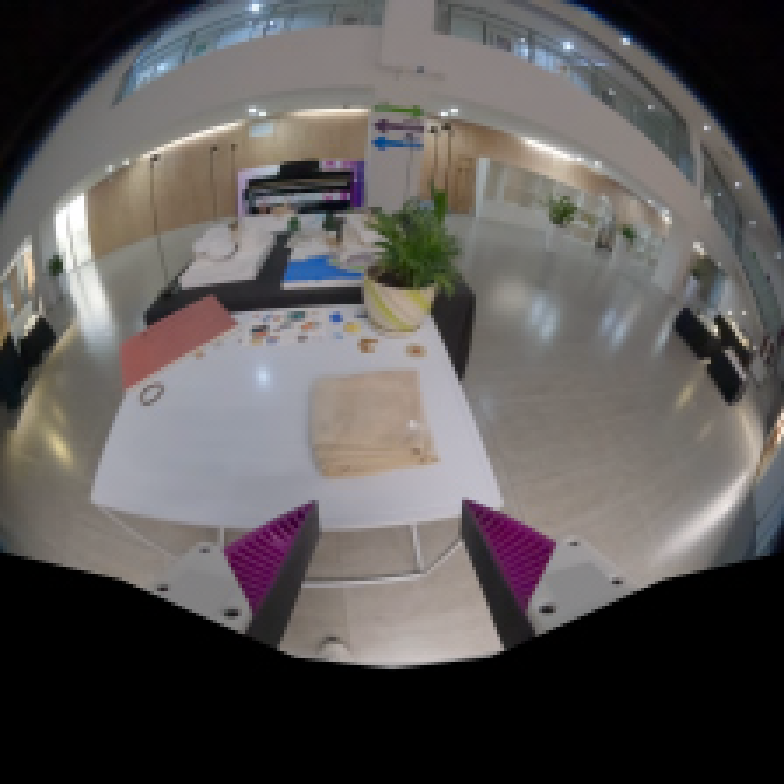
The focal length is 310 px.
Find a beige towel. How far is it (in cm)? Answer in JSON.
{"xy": [372, 421], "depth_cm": 53.1}
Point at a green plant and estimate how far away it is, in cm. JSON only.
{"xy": [418, 250], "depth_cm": 61.0}
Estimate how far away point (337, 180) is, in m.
3.09
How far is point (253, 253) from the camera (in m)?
1.06
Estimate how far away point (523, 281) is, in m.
3.23
